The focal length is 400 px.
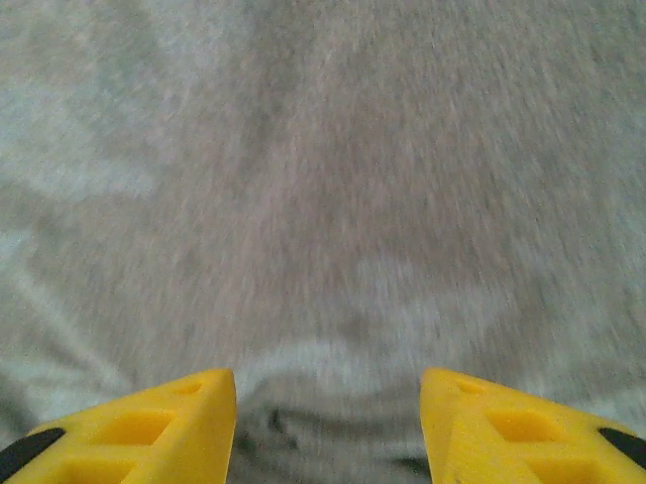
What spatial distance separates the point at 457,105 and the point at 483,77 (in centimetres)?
1.2

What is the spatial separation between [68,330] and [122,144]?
11.1 centimetres

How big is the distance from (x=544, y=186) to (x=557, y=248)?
0.87 inches

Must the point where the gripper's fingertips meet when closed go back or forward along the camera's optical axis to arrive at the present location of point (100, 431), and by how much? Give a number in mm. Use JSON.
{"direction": "back", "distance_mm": 29}

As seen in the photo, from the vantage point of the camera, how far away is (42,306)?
0.220 meters

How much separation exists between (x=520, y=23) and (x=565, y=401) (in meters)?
0.132

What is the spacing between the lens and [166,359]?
197 mm

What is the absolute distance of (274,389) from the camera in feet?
0.560

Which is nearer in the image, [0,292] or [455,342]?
[455,342]

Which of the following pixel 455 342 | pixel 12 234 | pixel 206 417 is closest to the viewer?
pixel 206 417

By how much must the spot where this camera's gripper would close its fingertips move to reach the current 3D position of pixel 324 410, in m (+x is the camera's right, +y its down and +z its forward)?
(-0.001, 0.038, 0.073)

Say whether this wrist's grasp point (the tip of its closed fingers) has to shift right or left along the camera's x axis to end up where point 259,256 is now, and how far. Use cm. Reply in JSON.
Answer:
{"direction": "left", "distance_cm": 2.9}

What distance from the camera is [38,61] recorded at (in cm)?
19.1

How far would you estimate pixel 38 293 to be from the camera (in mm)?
220

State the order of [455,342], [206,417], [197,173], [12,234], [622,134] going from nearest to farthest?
[206,417], [622,134], [455,342], [197,173], [12,234]

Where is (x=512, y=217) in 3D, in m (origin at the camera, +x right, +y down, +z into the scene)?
(0.065, -0.007, 0.137)

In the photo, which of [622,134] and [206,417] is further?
[622,134]

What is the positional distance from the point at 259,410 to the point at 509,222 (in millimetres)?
127

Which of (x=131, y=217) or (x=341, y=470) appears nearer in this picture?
(x=341, y=470)

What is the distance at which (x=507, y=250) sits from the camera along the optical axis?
14.0cm

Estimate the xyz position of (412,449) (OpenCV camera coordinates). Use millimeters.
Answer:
(34, 83, 155)

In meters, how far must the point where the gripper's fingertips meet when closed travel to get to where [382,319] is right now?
0.068

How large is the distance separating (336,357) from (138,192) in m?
0.119

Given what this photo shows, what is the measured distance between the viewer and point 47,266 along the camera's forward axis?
0.702 feet

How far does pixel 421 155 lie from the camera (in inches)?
5.64

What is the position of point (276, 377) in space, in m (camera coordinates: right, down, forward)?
(-0.022, 0.061, 0.171)

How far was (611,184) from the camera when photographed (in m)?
0.126
